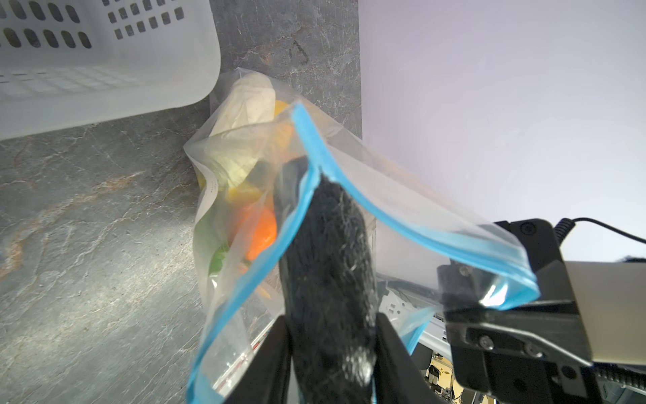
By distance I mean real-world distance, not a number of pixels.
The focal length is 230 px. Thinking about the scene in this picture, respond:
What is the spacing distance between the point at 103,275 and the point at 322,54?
439 mm

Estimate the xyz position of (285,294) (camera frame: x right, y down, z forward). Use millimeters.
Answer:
(-14, 30, 77)

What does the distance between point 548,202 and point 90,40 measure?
789mm

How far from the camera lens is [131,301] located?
0.771 ft

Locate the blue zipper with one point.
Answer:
(402,228)

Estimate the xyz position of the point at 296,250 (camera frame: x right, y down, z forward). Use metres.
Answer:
(-0.010, 0.016, 0.075)

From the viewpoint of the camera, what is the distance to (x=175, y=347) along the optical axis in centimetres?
28.0

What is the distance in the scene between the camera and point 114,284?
22.2 centimetres

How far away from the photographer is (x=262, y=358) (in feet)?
0.225

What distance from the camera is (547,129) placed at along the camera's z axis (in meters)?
0.476

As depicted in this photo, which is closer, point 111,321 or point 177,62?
point 177,62

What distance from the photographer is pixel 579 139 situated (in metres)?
0.459

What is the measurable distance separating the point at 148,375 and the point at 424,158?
0.649 meters

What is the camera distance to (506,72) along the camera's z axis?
47.2 centimetres

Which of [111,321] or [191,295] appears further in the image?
[191,295]

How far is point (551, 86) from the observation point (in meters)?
0.449

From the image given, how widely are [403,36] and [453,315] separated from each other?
597 mm

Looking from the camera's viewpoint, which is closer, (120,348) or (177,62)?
(177,62)
